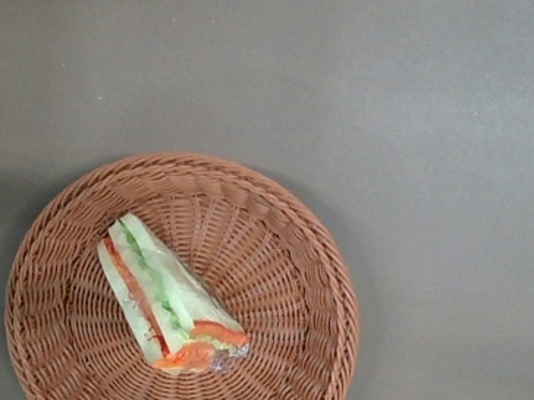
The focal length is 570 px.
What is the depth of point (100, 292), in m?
0.513
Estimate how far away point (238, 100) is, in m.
0.492
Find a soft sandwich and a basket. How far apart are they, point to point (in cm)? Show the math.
Soft sandwich: at (166, 295), depth ≈ 43.5 cm
Basket: at (319, 323), depth ≈ 48.0 cm
Difference in the image plane ≈ 12.9 cm
Depth difference = 48.0 - 43.5 = 4.5 cm
Straight-line distance = sqrt(difference in the image plane^2 + depth difference^2) = sqrt(12.9^2 + 4.5^2) = 13.7 cm
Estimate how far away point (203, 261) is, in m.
0.500
